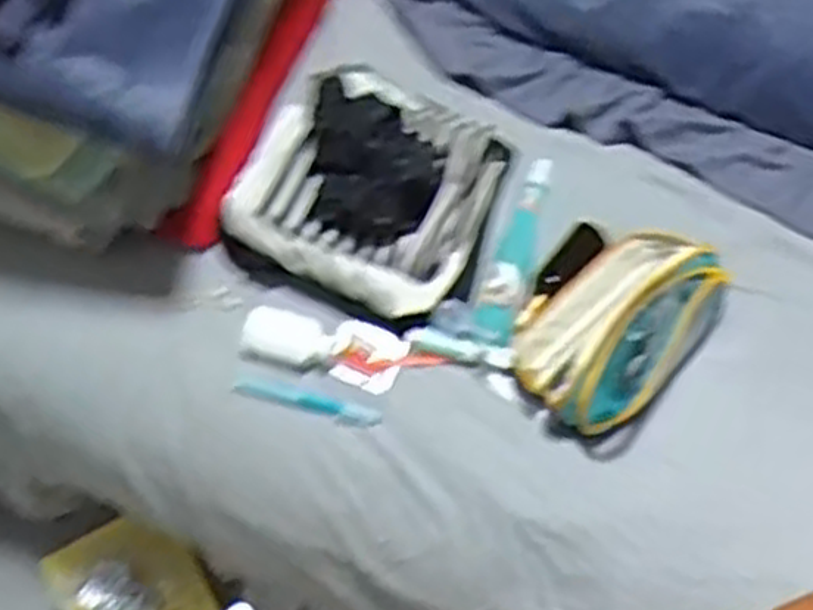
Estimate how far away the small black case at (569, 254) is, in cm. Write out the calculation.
Edges: (534, 294), (598, 229)
Physical size ~ 9.4 cm
Size in the image = sqrt((598 - 534)**2 + (294 - 229)**2) = 91 px
Focal length ~ 1030 px
Distance from the camera = focal length * physical size / size in the image = 1030 * 9.4 / 91 = 106.4 cm
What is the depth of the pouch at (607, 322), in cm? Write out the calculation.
Edges: (708, 247), (554, 418)
Physical size ~ 22.3 cm
Size in the image = sqrt((708 - 554)**2 + (418 - 247)**2) = 230 px
Distance from the camera = focal length * physical size / size in the image = 1030 * 22.3 / 230 = 99.9 cm
